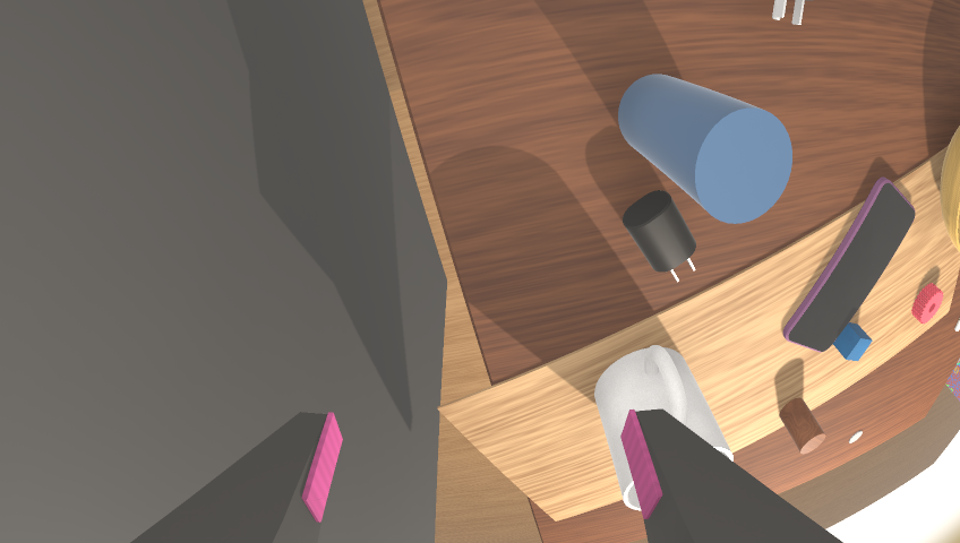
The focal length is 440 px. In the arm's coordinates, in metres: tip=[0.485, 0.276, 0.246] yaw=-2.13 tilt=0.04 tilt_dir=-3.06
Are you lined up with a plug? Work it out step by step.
Plug: at (660, 231)
Spot straight below the gripper: (471, 173)
Offset right in the picture ≈ 0.103 m
Offset up in the picture ≈ -0.023 m
Picture right, in the arm's axes = (cos(yaw), sin(yaw)) = (cos(-2.13), sin(-2.13)) = (-0.531, -0.848)
Picture up, in the arm's axes = (-sin(yaw), cos(yaw)) = (0.848, -0.531)
Move = offset right × picture right + offset up × picture up = 0.103 × (-0.531, -0.848) + (-0.023) × (0.848, -0.531) = (-0.074, -0.075) m
Goal = tip + move = (0.485, 0.276) + (-0.074, -0.075) = (0.411, 0.201) m
Distance to move = √((-0.074)² + (-0.075)²) = 0.105 m
Lined up (within 0.02 m)? 0.105 ≥ 0.02, so no
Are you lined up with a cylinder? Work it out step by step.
Cylinder: at (709, 145)
Spot straight below the gripper: (471, 173)
Offset right in the picture ≈ 0.083 m
Offset up in the picture ≈ 0.043 m
Picture right, in the arm's axes = (cos(yaw), sin(yaw)) = (cos(-2.13), sin(-2.13)) = (-0.531, -0.848)
Picture up, in the arm's axes = (-sin(yaw), cos(yaw)) = (0.848, -0.531)
Move = offset right × picture right + offset up × picture up = 0.083 × (-0.531, -0.848) + 0.043 × (0.848, -0.531) = (-0.008, -0.093) m
Goal = tip + move = (0.485, 0.276) + (-0.008, -0.093) = (0.477, 0.183) m
Distance to move = √((-0.008)² + (-0.093)²) = 0.093 m
Lined up (within 0.02 m)? 0.093 ≥ 0.02, so no
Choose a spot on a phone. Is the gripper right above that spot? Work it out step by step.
Phone: at (853, 268)
Spot straight below the gripper: (471, 173)
Offset right in the picture ≈ 0.305 m
Offset up in the picture ≈ -0.060 m
Picture right, in the arm's axes = (cos(yaw), sin(yaw)) = (cos(-2.13), sin(-2.13)) = (-0.531, -0.848)
Picture up, in the arm's axes = (-sin(yaw), cos(yaw)) = (0.848, -0.531)
Move = offset right × picture right + offset up × picture up = 0.305 × (-0.531, -0.848) + (-0.060) × (0.848, -0.531) = (-0.213, -0.227) m
Goal = tip + move = (0.485, 0.276) + (-0.213, -0.227) = (0.272, 0.049) m
Distance to move = √((-0.213)² + (-0.227)²) = 0.311 m
Lined up (within 0.02 m)? 0.311 ≥ 0.02, so no
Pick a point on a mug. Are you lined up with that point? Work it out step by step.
Mug: at (650, 393)
Spot straight below the gripper: (471, 173)
Offset right in the picture ≈ 0.116 m
Offset up in the picture ≈ -0.133 m
Picture right, in the arm's axes = (cos(yaw), sin(yaw)) = (cos(-2.13), sin(-2.13)) = (-0.531, -0.848)
Picture up, in the arm's axes = (-sin(yaw), cos(yaw)) = (0.848, -0.531)
Move = offset right × picture right + offset up × picture up = 0.116 × (-0.531, -0.848) + (-0.133) × (0.848, -0.531) = (-0.174, -0.028) m
Goal = tip + move = (0.485, 0.276) + (-0.174, -0.028) = (0.311, 0.248) m
Distance to move = √((-0.174)² + (-0.028)²) = 0.176 m
Lined up (within 0.02 m)? 0.176 ≥ 0.02, so no
